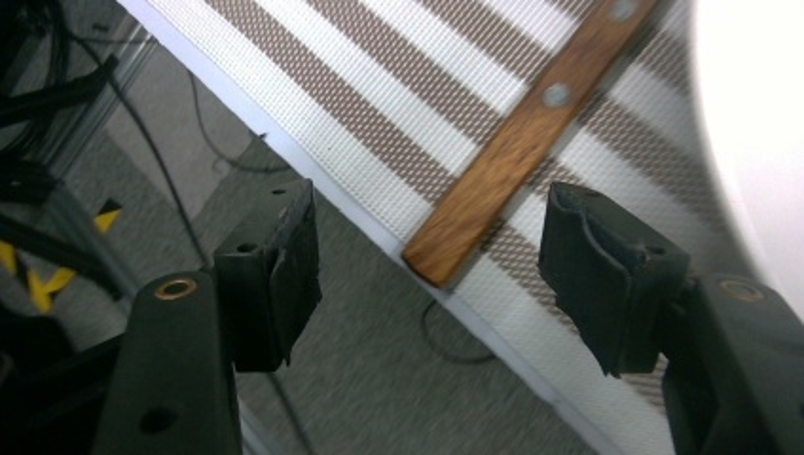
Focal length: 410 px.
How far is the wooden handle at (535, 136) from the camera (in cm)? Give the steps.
Real span ≈ 1.4 cm
Edge pixels: (509, 116), (550, 147)
Span in pixels = √((550 - 509)² + (147 - 116)²) = 51 px
Distance = focal length · real span / span in pixels = 410 · 1.4 / 51 = 11.3 cm
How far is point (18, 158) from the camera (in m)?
1.055
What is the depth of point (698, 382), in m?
0.066
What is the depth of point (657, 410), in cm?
11.1
